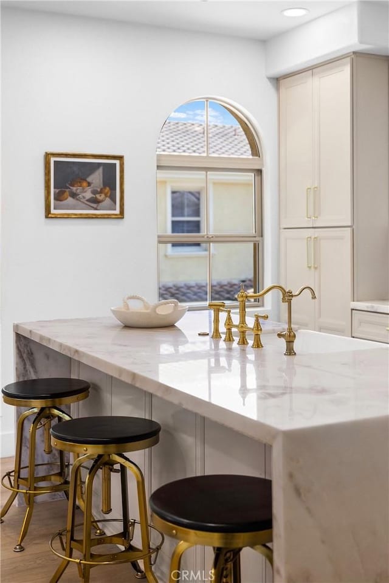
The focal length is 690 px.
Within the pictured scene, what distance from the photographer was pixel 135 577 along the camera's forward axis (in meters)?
2.70

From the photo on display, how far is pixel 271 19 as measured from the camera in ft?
15.5

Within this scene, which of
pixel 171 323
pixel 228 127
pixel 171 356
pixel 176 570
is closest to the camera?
pixel 176 570

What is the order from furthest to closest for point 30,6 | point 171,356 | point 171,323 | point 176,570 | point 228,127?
1. point 228,127
2. point 30,6
3. point 171,323
4. point 171,356
5. point 176,570

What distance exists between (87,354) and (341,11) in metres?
3.12

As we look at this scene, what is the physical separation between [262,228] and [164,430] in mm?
3133

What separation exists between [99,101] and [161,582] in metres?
3.19

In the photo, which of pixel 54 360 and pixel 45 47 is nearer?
pixel 54 360

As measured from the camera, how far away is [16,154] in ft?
14.5

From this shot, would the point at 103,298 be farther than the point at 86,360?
Yes

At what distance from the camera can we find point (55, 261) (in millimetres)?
4570

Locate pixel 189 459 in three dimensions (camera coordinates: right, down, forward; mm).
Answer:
(-15, 561, 2309)

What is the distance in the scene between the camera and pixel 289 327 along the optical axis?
7.95ft

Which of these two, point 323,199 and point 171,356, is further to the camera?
point 323,199

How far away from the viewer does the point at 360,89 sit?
4562mm

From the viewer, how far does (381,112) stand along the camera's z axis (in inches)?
183

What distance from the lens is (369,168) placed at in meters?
4.64

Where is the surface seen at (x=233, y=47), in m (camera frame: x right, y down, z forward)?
(0.29, -1.81, 5.11)

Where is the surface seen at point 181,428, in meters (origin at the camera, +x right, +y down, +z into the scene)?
(-0.04, 0.47, 2.37)

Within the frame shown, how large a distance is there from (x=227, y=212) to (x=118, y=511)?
2.89 meters

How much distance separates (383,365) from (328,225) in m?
2.73

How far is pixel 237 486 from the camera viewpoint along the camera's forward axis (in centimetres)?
178

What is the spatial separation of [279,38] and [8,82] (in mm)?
1990
